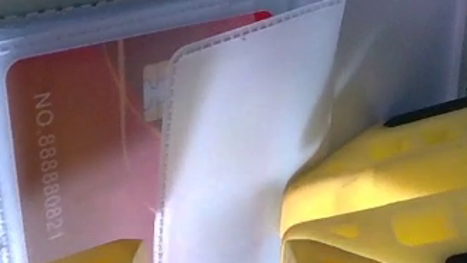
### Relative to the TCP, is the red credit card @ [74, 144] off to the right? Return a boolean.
False

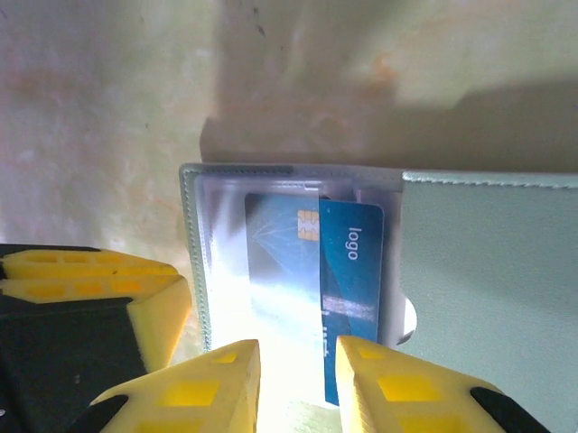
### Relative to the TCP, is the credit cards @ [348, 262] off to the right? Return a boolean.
True

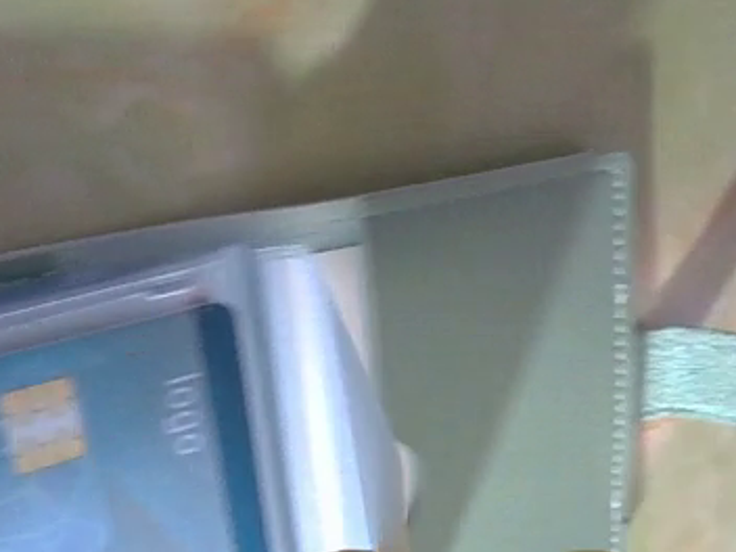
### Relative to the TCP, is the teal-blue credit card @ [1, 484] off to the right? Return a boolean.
False

